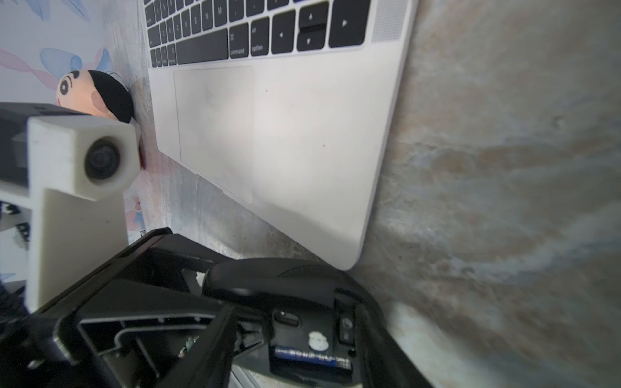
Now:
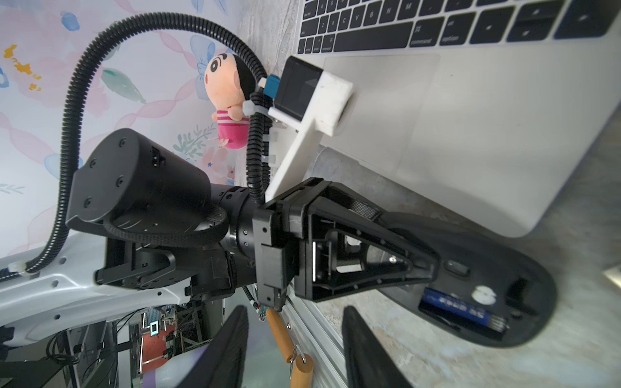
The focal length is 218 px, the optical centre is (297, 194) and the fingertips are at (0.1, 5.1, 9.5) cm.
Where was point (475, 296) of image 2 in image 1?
[311, 344]
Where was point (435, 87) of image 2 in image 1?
[258, 103]
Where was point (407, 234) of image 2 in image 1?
[230, 294]
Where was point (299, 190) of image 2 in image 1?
[100, 272]
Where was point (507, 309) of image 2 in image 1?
[343, 348]
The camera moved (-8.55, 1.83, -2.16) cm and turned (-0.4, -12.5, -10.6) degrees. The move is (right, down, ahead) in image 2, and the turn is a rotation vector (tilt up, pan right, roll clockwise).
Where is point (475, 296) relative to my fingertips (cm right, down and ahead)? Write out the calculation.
In image 1: (311, 344)
Lens distortion: small
Corrected for the turn = (311, 344) rotated by (0.4, 12.5, 10.6) degrees = (331, 350)
Shift in x = 331 − 475 = -144 px
Pixels from centre = 331 − 297 = 34 px
Depth = (focal length × move right − pixels from centre × move ahead) ÷ shift = (218 × (-8.55) − 34 × (-2.16)) ÷ (-144) = (-1863.9 − (-73.44)) ÷ (-144) = -1790.46 ÷ (-144) = 12.4 cm
Right of the camera ≈ 10.2 cm
Down from the camera ≈ 5.4 cm
From the fingertips = (right, down, depth) − fingertips = (10.2, 5.4, 12.4) − (0.1, 5.1, 9.5) = (10.1, 0.3, 2.9) cm
If I closed now, would that point be between the fingertips? no
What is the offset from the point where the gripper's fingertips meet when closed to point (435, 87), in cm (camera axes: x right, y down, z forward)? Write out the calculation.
In image 1: (258, 103)
Lens distortion: small
Corrected for the turn = (258, 103) rotated by (0.4, 12.5, 10.6) degrees = (323, 101)
Shift in x = 323 − 435 = -112 px
Pixels from centre = 323 − 297 = 26 px
Depth = (focal length × move right − pixels from centre × move ahead) ÷ shift = (218 × (-8.55) − 26 × (-2.16)) ÷ (-112) = (-1863.9 − (-56.16)) ÷ (-112) = -1807.74 ÷ (-112) = 16.1 cm
Right of the camera ≈ 10.3 cm
Down from the camera ≈ -7.4 cm
From the fingertips = (right, down, depth) − fingertips = (10.3, -7.4, 16.1) − (0.1, 5.1, 9.5) = (10.2, -12.5, 6.6) cm
If I closed now, would that point be between the fingertips? no
